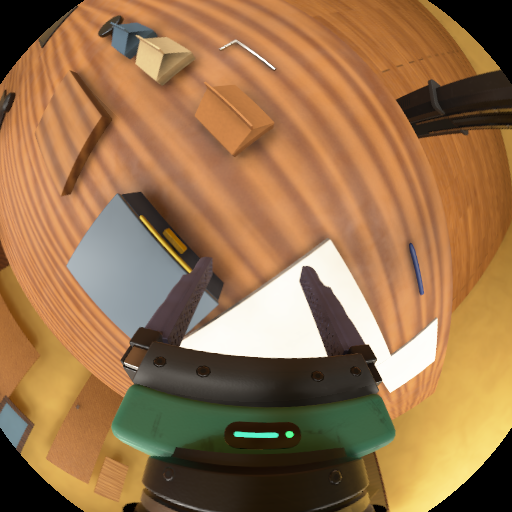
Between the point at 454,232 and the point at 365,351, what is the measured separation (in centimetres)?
237.0

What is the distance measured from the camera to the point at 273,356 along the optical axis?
0.342 m

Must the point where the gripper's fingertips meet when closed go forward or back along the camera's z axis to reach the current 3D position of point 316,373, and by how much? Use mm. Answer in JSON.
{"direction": "back", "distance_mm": 117}

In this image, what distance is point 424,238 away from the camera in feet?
0.837

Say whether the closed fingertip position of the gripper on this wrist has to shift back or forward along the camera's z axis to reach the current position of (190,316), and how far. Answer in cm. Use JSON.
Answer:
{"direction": "back", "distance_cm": 6.3}

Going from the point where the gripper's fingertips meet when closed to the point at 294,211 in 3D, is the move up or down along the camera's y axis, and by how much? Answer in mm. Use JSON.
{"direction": "up", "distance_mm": 74}

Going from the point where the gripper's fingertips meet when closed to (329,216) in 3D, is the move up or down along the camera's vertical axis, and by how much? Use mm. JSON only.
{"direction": "up", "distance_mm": 70}

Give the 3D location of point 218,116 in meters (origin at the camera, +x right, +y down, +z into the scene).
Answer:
(-0.043, -0.159, 0.167)

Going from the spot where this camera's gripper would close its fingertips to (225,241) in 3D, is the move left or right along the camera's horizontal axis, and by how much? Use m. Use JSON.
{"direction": "left", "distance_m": 0.045}

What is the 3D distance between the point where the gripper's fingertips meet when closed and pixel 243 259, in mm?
111

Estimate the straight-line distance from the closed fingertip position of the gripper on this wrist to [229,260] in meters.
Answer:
0.117

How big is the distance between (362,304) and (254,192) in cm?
26.8

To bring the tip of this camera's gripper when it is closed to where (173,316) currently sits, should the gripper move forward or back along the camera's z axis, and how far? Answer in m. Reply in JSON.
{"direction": "back", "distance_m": 0.082}

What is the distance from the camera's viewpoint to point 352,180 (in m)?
0.229

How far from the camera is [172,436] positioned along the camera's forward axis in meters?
0.026

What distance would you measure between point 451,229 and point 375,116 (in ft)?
6.882

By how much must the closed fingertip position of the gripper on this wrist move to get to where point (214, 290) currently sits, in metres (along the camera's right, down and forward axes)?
(-0.059, 0.036, 0.085)

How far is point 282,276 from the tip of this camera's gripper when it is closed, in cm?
11.3

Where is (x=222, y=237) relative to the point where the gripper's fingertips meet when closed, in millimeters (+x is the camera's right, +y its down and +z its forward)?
(-49, -39, 97)

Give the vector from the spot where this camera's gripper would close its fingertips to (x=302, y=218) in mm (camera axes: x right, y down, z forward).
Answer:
(64, -65, 84)
